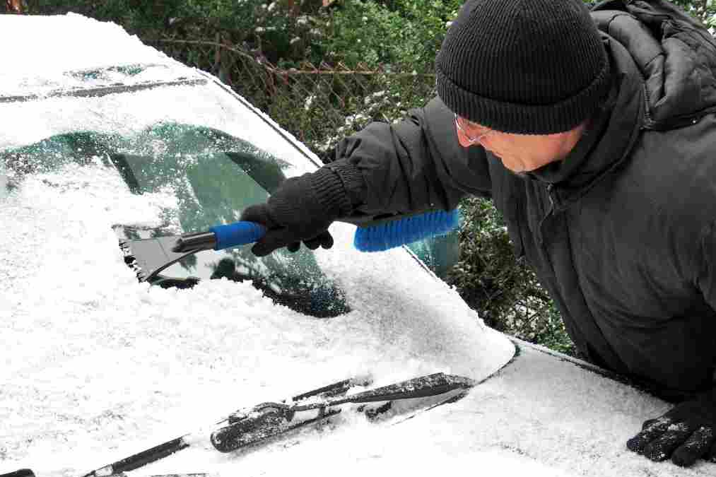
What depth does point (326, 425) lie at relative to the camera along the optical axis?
1651 mm

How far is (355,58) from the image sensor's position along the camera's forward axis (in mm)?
5142

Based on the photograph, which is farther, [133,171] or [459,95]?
[133,171]

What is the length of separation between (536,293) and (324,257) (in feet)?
6.02

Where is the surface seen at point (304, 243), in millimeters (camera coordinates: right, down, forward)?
(-123, 11, 2117)

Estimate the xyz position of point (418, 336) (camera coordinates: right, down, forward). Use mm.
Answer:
(130, 213, 1986)

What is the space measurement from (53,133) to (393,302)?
2.82ft

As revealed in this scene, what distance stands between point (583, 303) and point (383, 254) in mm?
547

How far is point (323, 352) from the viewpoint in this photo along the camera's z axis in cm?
186

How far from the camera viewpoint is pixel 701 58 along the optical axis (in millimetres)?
1655

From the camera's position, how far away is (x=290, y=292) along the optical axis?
2.02 metres

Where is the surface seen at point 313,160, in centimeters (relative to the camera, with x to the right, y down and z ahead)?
(-12, -21, 243)

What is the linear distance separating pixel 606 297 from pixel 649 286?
4.6 inches

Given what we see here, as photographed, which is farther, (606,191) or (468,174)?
(468,174)

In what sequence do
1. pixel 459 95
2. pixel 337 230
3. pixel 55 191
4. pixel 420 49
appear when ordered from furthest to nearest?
pixel 420 49, pixel 337 230, pixel 55 191, pixel 459 95

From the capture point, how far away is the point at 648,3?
6.19ft

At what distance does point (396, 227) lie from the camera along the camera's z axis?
2209mm

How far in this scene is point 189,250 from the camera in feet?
6.22

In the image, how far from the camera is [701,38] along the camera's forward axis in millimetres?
1713

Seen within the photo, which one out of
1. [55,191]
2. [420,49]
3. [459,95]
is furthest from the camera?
[420,49]

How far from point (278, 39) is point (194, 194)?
3.99 m

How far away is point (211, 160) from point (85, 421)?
0.86 metres
